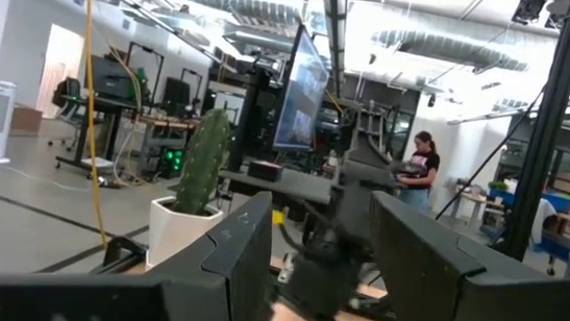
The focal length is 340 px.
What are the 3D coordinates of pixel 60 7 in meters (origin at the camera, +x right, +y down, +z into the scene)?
(-3.605, -2.456, 5.359)

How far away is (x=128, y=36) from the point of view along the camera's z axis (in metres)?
5.238

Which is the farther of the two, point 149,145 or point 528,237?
point 149,145

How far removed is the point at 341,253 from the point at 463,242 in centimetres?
29.5

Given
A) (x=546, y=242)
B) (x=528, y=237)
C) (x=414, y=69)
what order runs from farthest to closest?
(x=414, y=69)
(x=546, y=242)
(x=528, y=237)

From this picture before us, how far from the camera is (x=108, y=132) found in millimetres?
4352

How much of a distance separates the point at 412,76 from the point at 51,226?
15.064 ft

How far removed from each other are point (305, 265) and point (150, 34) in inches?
226.85

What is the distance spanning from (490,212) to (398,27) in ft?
9.697

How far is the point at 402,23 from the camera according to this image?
382.1cm

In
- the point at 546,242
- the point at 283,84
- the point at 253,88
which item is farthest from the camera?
the point at 546,242

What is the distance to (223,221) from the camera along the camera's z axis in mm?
84

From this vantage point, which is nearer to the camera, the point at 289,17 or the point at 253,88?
the point at 253,88

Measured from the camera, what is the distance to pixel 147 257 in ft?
2.190

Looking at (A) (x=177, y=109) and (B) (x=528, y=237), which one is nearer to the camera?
(B) (x=528, y=237)

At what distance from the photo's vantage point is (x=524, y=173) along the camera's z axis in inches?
25.06

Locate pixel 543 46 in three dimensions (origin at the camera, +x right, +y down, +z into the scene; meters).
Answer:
(2.797, -1.235, 3.565)

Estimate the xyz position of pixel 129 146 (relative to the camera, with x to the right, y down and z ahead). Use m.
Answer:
(-2.059, -0.187, 4.481)

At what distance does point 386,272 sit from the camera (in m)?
0.091

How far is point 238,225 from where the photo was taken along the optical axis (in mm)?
81

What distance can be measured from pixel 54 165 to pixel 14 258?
247.1cm

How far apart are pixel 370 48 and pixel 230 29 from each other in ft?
7.166

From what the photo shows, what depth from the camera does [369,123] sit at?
521 millimetres
